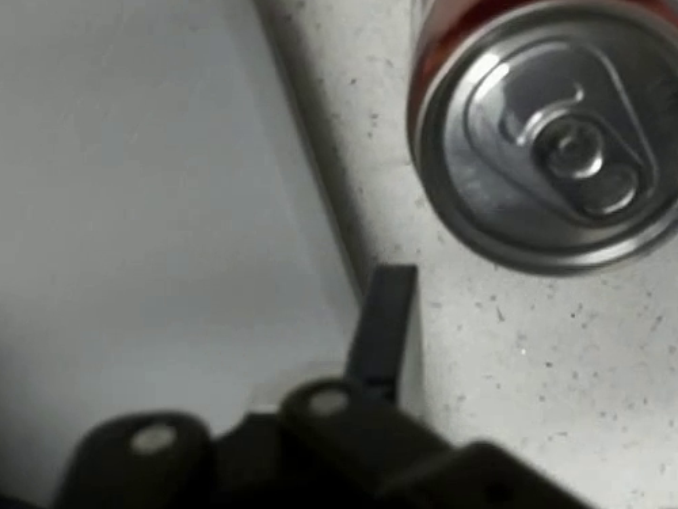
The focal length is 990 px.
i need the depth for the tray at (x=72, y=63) About 27.5 centimeters.
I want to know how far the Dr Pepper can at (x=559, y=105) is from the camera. About 15.4 centimeters.
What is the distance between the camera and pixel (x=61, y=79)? About 27.8 centimeters.
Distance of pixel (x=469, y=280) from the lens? About 30.6 centimeters.
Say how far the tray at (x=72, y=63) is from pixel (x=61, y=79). About 0.6 centimeters.
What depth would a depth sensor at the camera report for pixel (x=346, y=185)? About 29.2 centimeters.
